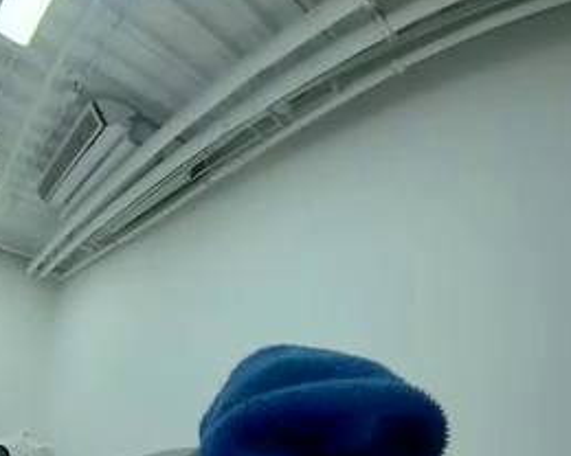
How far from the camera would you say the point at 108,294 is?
276.9cm

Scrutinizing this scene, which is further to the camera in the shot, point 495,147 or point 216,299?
point 216,299

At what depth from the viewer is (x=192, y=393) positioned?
5.052 ft

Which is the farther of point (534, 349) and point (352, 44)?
point (352, 44)

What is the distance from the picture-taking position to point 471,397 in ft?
2.760

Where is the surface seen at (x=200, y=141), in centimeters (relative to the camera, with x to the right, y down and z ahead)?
(-45.6, -49.0, 179.9)

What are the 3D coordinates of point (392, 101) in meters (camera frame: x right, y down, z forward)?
(0.501, -0.596, 1.546)

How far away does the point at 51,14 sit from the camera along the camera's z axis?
4.649 ft

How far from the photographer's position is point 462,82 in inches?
52.84

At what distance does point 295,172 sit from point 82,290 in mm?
3041

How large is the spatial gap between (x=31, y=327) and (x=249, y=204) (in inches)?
150.17

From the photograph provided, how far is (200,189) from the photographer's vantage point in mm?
2140

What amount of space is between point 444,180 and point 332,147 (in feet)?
2.019

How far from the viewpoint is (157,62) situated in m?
1.795

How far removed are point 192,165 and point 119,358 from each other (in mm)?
1548

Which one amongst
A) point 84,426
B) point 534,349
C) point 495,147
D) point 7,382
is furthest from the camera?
point 7,382

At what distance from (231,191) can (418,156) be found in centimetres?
114.6

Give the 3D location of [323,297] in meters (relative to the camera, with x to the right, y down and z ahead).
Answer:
(0.160, 0.278, 1.330)

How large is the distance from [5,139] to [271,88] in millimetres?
2284

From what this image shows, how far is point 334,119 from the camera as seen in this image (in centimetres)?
174.4

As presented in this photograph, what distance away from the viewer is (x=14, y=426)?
108.15 inches

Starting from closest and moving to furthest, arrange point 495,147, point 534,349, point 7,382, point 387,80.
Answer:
point 534,349, point 495,147, point 387,80, point 7,382

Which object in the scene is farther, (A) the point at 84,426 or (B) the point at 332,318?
(A) the point at 84,426
